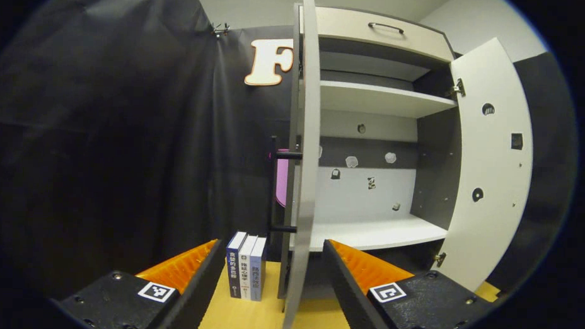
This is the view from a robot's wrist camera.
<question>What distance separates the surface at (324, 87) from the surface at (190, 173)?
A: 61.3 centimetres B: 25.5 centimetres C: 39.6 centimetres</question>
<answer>A</answer>
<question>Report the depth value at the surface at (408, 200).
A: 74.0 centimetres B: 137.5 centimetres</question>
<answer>A</answer>
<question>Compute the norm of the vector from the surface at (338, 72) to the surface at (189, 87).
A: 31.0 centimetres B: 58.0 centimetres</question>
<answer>B</answer>
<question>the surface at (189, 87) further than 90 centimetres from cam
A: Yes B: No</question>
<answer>B</answer>
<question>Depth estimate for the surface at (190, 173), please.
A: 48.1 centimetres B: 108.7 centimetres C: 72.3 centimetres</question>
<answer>C</answer>
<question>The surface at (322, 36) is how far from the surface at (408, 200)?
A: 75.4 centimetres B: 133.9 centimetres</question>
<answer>A</answer>
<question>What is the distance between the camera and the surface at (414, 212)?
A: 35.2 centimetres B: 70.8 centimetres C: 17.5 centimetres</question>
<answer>B</answer>
